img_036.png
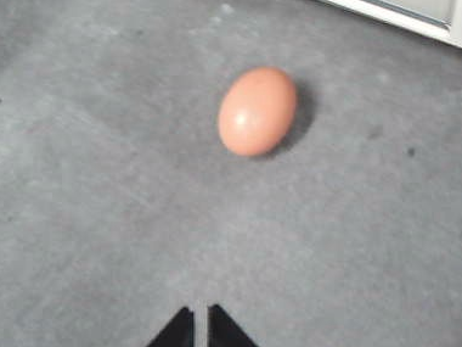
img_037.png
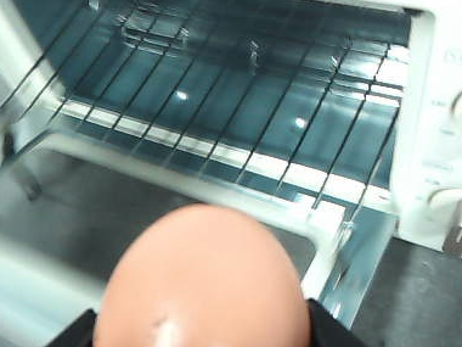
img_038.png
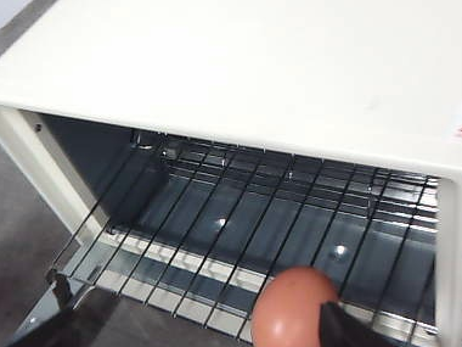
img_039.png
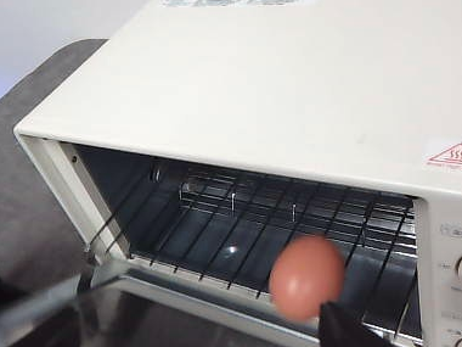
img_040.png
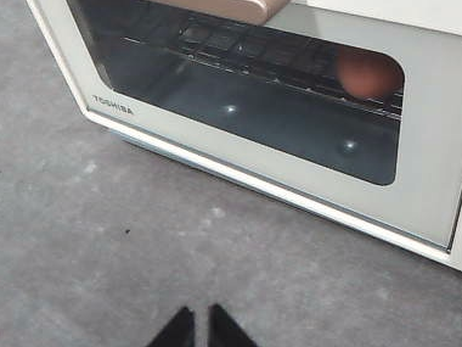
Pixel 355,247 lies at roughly 361 millimeters from the camera.
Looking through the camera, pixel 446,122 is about 248 millimeters away.
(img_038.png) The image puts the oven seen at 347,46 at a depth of 272 millimeters.
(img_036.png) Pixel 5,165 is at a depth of 392 millimeters.
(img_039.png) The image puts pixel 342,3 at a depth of 416 millimeters.
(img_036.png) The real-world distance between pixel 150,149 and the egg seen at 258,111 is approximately 87 millimeters.
